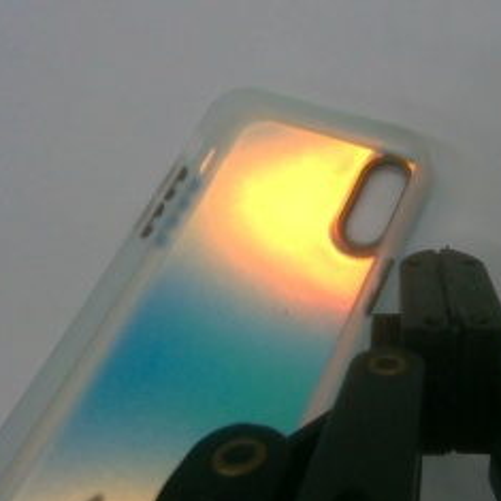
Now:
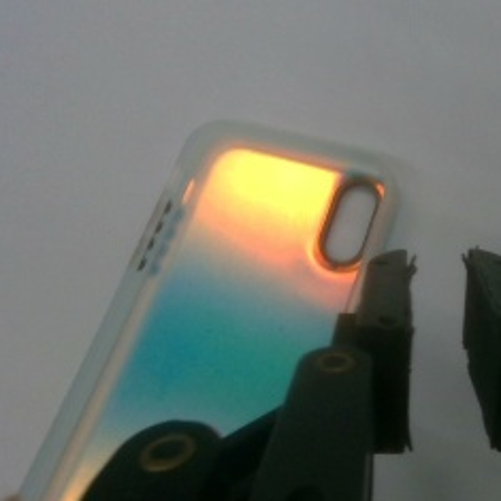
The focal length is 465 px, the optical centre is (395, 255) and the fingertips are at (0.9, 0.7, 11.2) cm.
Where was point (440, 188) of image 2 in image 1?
[476, 167]
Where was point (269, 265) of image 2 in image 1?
[283, 246]
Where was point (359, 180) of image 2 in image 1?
[389, 158]
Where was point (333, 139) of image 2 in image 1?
[362, 114]
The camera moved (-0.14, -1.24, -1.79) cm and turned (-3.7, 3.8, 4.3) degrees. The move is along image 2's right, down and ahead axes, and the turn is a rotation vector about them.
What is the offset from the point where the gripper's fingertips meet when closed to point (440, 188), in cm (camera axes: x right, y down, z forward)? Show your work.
In image 1: (476, 167)
Lens distortion: small
Corrected for the turn = (476, 167) rotated by (3.7, -3.8, -4.3) degrees = (438, 132)
Disparity in y = 132 − 188 = -56 px
Pixels from centre = 132 − 255 = -123 px
Depth = (focal length × move down − pixels from centre × move ahead) / disparity = (465 × (-1.24) − (-123) × (-1.79)) / (-56) = (-576.6 − 220.17) / (-56) = -796.77 / (-56) = 14.2 cm
Right of the camera = (x − centre x) × depth / focal length = (440 − 395) × 14.2 / 465 = 1.4 cm
Down from the camera = (y − centre y) × depth / focal length = (188 − 255) × 14.2 / 465 = -2.0 cm
From the fingertips = (right, down, depth) − fingertips = (1.4, -2.0, 14.2) − (0.9, 0.7, 11.2) = (0.5, -2.7, 3.0) cm
Is that point where the fingertips would close? no
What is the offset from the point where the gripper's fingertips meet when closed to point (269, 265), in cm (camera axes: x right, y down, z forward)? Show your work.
In image 1: (283, 246)
Lens distortion: small
Corrected for the turn = (283, 246) rotated by (3.7, -3.8, -4.3) degrees = (248, 225)
Disparity in y = 225 − 265 = -40 px
Pixels from centre = 225 − 255 = -30 px
Depth = (focal length × move down − pixels from centre × move ahead) / disparity = (465 × (-1.24) − (-30) × (-1.79)) / (-40) = (-576.6 − 53.7) / (-40) = -630.3 / (-40) = 15.8 cm
Right of the camera = (x − centre x) × depth / focal length = (269 − 395) × 15.8 / 465 = -4.3 cm
Down from the camera = (y − centre y) × depth / focal length = (265 − 255) × 15.8 / 465 = 0.3 cm
From the fingertips = (right, down, depth) − fingertips = (-4.3, 0.3, 15.8) − (0.9, 0.7, 11.2) = (-5.2, -0.4, 4.6) cm
Is that point where the fingertips would close? no
